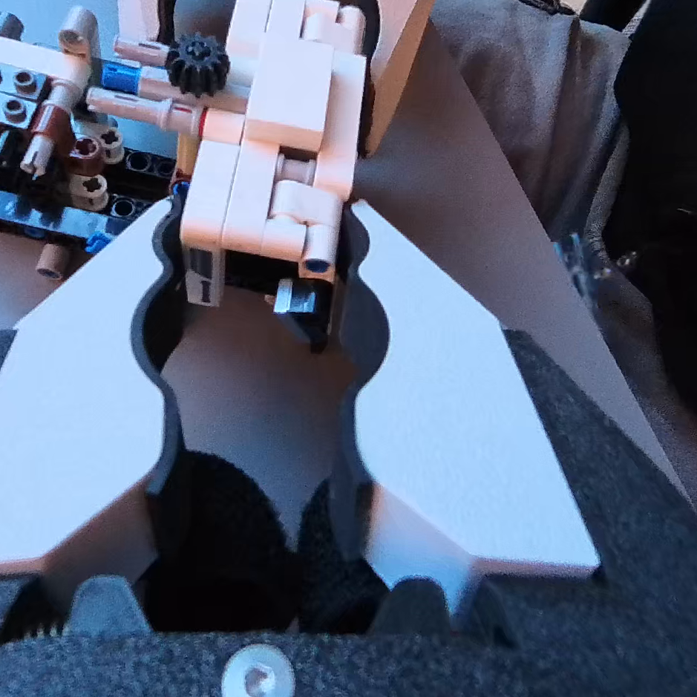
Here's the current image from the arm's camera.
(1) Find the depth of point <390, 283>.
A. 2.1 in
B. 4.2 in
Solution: B.
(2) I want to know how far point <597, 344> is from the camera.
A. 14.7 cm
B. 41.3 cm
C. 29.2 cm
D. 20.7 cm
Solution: D.
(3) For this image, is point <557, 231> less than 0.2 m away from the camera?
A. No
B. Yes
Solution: A.
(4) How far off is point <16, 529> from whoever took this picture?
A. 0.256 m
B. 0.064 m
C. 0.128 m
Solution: B.
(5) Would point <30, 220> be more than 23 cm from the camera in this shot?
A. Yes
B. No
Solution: B.
